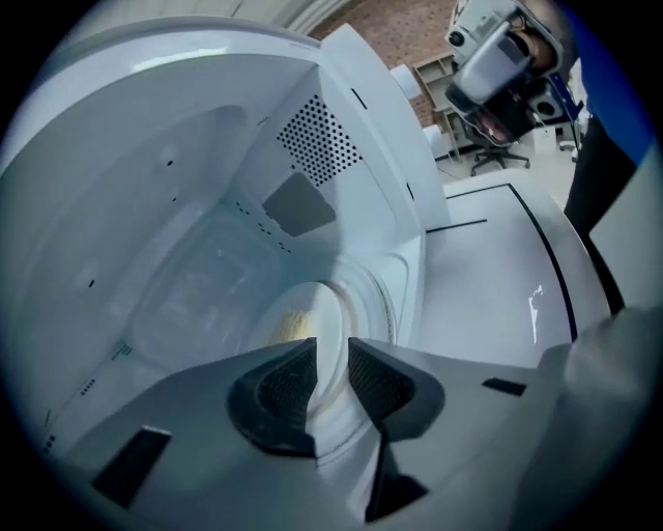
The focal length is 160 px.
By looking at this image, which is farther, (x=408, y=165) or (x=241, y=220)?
(x=241, y=220)

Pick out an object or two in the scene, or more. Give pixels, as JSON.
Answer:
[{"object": "white plate", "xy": [327, 311]}]

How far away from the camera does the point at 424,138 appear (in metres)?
0.111

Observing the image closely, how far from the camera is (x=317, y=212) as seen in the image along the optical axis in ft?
0.590

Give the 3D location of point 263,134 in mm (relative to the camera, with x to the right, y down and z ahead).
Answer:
(-65, -121, 116)

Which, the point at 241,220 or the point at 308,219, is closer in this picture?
the point at 308,219

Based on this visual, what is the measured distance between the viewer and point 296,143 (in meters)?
0.118

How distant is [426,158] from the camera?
123 mm

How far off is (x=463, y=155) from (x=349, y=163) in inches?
98.42

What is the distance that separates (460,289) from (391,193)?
12.3 centimetres

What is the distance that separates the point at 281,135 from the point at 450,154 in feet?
8.292

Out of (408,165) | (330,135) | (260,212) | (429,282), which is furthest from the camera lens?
(260,212)

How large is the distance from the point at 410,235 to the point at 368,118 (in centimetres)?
11.6

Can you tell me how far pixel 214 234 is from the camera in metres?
0.216

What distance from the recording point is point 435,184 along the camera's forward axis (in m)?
0.141

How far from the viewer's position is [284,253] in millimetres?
291

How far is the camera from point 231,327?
0.220 metres

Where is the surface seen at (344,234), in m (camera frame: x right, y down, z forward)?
(0.015, -0.035, 0.196)
